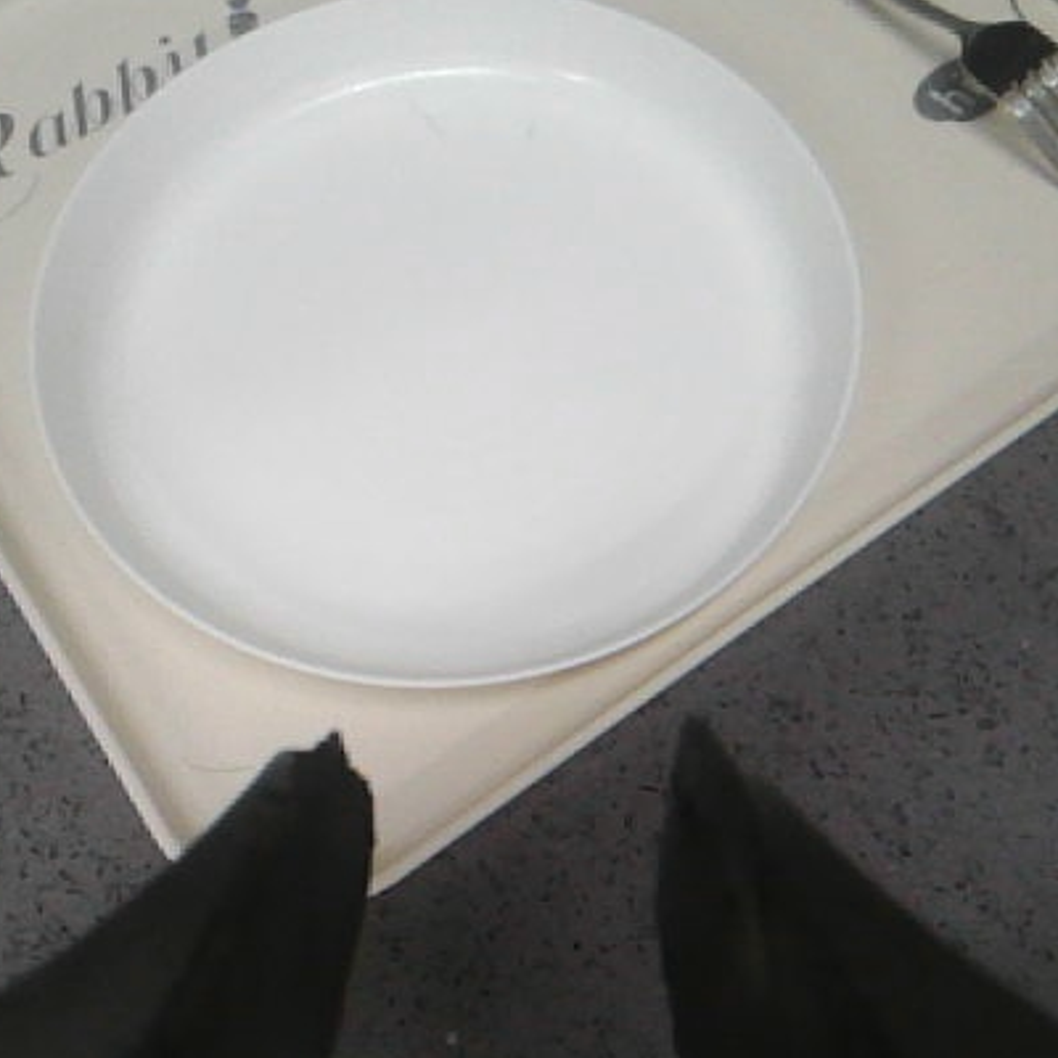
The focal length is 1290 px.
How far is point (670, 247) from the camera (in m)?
0.316
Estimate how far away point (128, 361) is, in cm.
30.5
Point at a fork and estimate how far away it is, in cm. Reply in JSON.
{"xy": [1035, 78], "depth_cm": 32.2}
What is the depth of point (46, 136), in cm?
34.0
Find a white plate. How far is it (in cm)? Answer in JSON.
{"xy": [448, 308], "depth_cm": 31.2}
